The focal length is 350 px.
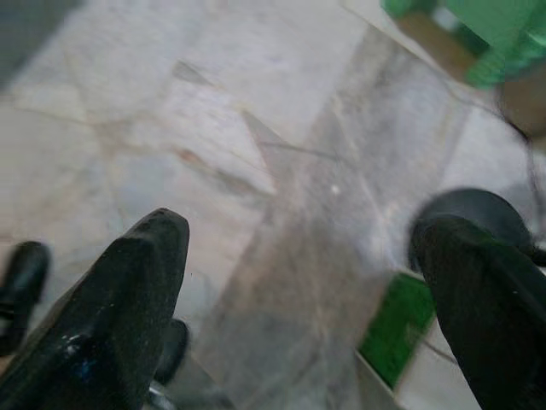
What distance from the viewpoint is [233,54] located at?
0.754 m

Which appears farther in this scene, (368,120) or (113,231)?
(368,120)

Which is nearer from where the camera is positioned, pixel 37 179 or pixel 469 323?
pixel 469 323

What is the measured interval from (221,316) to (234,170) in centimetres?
28.6

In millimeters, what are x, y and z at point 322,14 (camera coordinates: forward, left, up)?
(815, -115, 444)

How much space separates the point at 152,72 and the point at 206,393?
2.092 feet

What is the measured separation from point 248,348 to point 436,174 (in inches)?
21.90

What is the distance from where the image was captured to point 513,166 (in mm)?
844

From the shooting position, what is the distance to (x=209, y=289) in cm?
67.0

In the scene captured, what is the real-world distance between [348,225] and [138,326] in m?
0.694

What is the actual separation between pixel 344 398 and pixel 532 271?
73.1 centimetres

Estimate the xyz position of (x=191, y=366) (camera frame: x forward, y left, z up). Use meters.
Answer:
(0.647, 0.152, -0.300)

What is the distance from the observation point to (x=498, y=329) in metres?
0.067

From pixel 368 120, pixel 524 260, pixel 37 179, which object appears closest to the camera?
pixel 524 260

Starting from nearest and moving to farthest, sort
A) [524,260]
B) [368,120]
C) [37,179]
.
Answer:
[524,260] → [37,179] → [368,120]

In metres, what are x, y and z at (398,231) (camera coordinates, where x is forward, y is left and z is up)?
(0.756, -0.271, -0.059)

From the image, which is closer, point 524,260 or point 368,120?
point 524,260

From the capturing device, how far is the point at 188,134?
2.321 feet

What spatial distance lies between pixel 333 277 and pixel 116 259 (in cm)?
68.1

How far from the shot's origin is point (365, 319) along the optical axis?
71.7cm

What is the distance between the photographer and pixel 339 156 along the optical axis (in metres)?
0.757

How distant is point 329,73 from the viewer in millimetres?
788

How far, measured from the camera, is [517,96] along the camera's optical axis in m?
0.880
